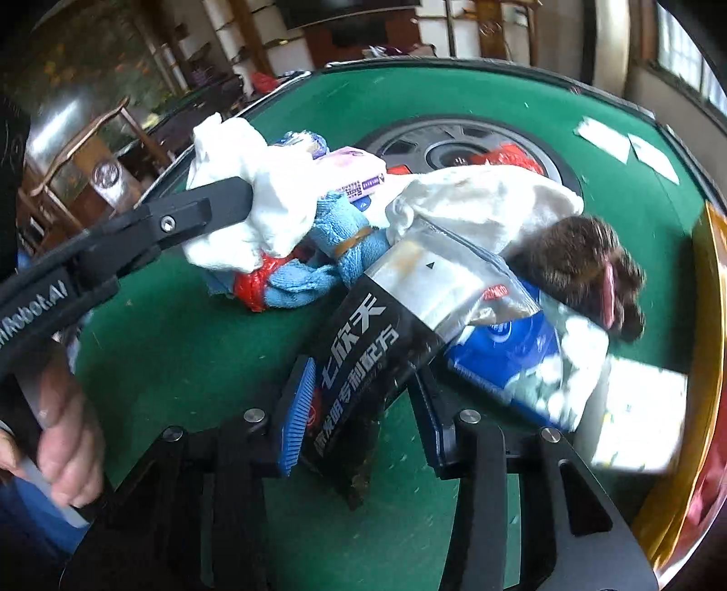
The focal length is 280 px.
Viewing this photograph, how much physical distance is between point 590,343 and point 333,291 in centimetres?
14.7

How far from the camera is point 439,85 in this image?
13.43 inches

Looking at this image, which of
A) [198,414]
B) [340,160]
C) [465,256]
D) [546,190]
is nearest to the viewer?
[465,256]

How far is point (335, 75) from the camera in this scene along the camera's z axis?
483 mm

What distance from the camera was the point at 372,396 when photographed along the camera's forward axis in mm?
96

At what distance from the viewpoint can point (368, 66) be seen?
1.566 ft

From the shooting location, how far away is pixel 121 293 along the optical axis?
0.23 metres

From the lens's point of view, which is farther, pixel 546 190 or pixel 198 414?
pixel 198 414

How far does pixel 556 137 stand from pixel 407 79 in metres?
0.29

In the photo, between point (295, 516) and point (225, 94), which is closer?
point (295, 516)

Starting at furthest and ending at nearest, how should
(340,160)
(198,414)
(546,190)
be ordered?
(340,160), (198,414), (546,190)

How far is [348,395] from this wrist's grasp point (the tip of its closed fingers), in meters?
0.03

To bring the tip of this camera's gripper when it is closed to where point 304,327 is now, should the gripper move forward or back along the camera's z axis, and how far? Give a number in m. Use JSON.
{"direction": "forward", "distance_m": 0.032}

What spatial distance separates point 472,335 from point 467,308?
0.092 ft

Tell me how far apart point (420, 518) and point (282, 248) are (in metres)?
0.14

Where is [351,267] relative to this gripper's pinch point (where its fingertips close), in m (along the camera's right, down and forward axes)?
(-0.005, -0.052, 0.013)

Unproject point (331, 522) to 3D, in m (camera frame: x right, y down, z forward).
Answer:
(-0.013, 0.108, 0.102)

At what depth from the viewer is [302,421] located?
8.6 cm

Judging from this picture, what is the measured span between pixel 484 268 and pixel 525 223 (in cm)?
6.6

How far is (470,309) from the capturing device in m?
0.09

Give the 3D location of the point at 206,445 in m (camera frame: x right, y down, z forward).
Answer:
(-0.045, 0.044, 0.066)

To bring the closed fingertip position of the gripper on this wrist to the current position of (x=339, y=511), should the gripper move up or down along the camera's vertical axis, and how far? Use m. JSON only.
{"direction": "down", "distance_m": 0.066}

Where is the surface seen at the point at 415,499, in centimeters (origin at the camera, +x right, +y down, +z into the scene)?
(2.6, 9.3, 10.2)

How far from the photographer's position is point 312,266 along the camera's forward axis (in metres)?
0.16

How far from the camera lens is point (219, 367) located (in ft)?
0.52

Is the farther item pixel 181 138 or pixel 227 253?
pixel 181 138

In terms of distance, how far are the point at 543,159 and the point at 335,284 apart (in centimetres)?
23.1
